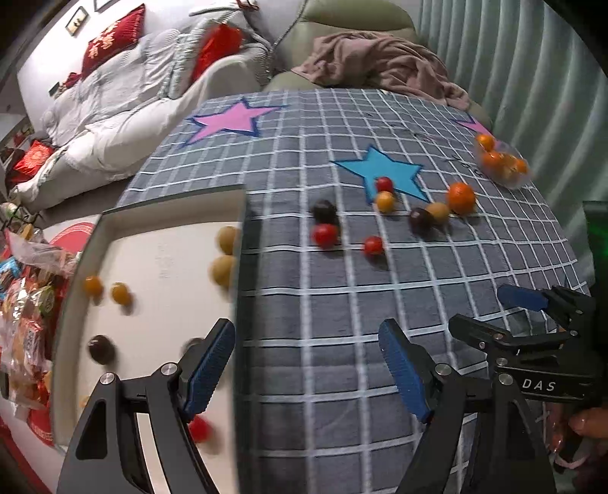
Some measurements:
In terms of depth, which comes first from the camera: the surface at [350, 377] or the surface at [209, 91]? surface at [350, 377]
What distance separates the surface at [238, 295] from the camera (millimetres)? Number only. 172
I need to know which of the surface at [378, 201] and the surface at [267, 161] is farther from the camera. surface at [267, 161]
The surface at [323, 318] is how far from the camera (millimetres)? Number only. 179
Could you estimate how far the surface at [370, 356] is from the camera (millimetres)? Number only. 161
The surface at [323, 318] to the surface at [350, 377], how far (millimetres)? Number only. 50
